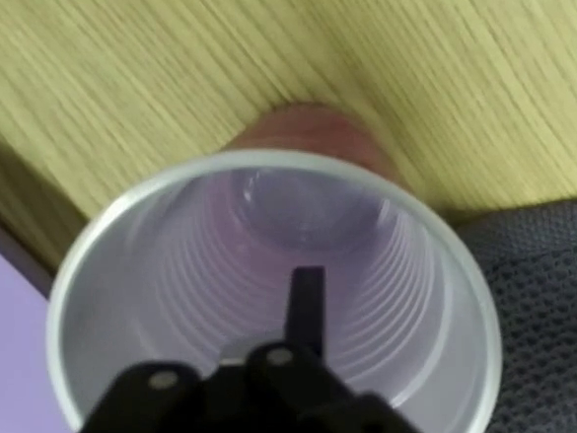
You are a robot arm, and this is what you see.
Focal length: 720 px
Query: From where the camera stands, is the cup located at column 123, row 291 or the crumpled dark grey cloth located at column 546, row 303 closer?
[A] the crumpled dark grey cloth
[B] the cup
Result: B
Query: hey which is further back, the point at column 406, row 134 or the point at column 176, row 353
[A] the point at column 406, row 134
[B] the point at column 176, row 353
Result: A
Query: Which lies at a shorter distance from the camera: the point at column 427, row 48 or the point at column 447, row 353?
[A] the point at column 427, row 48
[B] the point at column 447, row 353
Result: B
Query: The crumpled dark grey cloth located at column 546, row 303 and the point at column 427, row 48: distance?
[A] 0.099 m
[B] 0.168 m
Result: A
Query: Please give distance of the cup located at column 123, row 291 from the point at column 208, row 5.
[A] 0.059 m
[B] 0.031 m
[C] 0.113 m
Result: C
